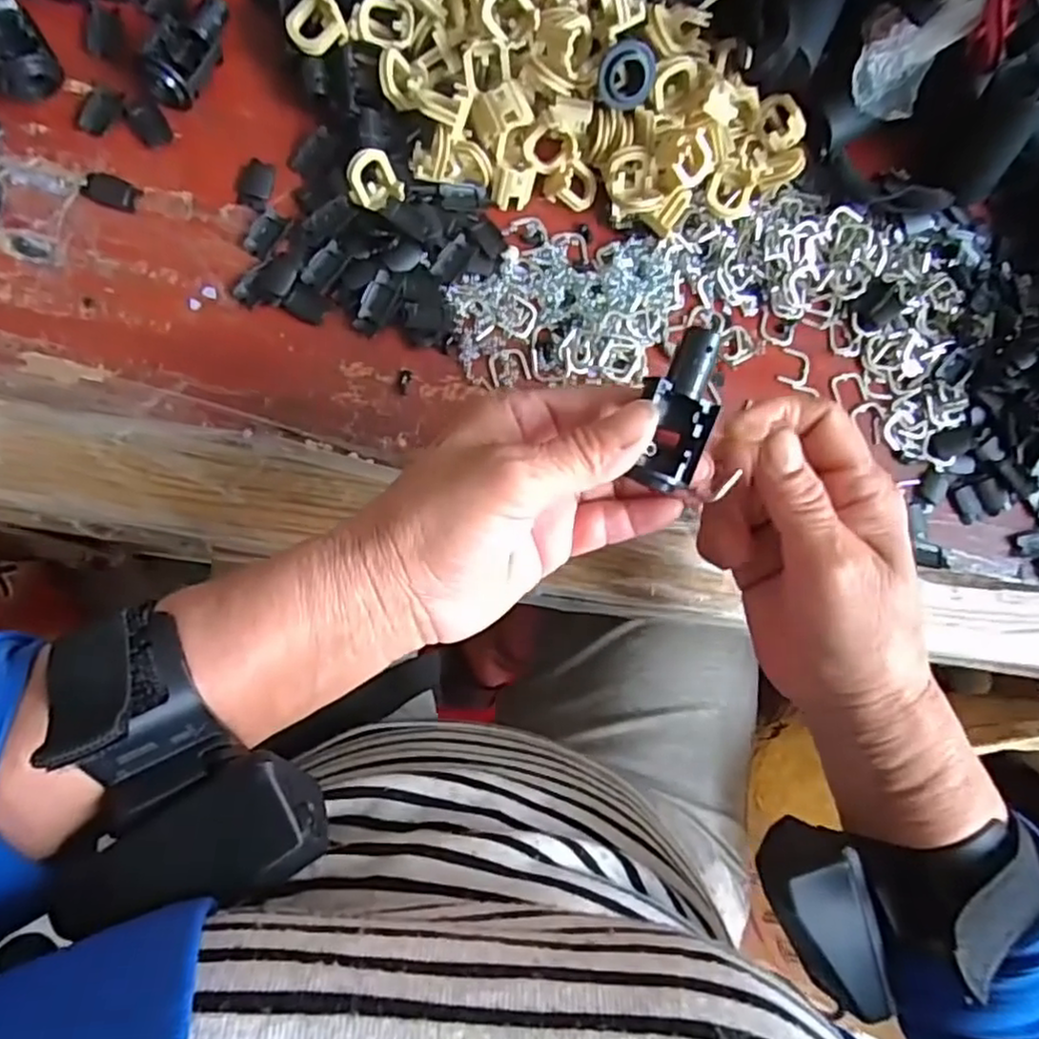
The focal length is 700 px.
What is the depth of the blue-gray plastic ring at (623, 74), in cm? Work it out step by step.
Opposite edges: (627, 38), (627, 111)
Physical size ≈ 3.4 cm
Size in pixels = 111 − 38 = 73 px
Depth = focal length × physical size / size in pixels = 700 × 3.4 / 73 = 32.6 cm
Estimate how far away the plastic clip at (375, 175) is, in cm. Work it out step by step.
Opposite edges: (375, 148), (375, 211)
Physical size ≈ 2.9 cm
Size in pixels = 211 − 148 = 63 px
Depth = focal length × physical size / size in pixels = 700 × 2.9 / 63 = 32.2 cm
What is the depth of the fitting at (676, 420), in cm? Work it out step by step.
Opposite edges: (695, 326), (663, 493)
Physical size ≈ 5.7 cm
Size in pixels = √((695 − 663)² + (493 − 326)²) = 170 px
Depth = focal length × physical size / size in pixels = 700 × 5.7 / 170 = 23.5 cm
